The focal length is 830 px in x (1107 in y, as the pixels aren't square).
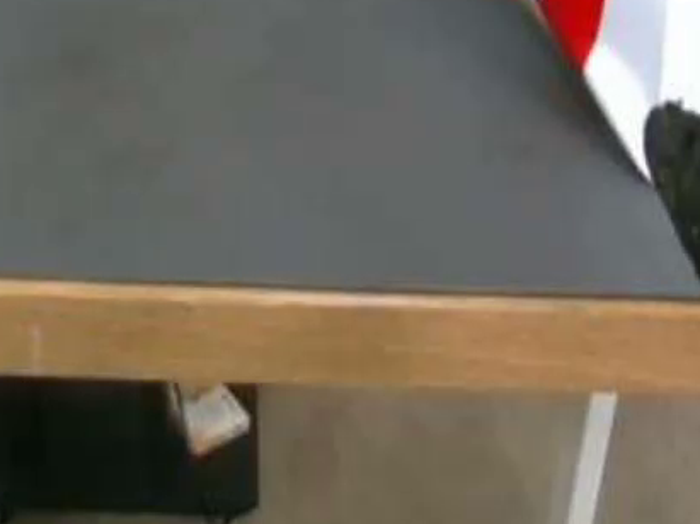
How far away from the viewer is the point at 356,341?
0.907 ft

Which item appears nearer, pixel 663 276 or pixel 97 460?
pixel 663 276

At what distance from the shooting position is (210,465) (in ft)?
4.150

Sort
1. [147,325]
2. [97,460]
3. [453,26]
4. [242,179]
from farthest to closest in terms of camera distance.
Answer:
[97,460] → [453,26] → [242,179] → [147,325]

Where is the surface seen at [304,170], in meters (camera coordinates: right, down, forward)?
(-0.019, -0.028, 0.328)

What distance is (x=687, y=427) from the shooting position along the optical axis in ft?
4.988

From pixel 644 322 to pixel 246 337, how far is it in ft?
0.416

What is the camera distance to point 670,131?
0.424ft

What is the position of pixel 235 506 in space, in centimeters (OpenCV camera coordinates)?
(-17.0, 26.4, 123.2)

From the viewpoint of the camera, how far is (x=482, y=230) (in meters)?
0.306

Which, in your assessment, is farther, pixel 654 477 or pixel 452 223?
pixel 654 477

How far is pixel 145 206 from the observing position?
300 millimetres

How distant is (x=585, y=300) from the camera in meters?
0.280

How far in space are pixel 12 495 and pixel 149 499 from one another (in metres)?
0.201

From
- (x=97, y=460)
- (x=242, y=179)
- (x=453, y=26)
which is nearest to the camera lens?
(x=242, y=179)

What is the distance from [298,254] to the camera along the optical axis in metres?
0.286

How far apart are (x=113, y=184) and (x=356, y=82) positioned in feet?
0.444

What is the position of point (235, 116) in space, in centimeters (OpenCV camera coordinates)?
(-5.1, -4.9, 36.0)

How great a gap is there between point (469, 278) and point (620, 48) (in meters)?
0.088

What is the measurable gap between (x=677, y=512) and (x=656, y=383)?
3.884 feet

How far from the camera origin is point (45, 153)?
32.3 centimetres

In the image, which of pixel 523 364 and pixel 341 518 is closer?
pixel 523 364

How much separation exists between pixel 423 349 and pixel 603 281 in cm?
6.2
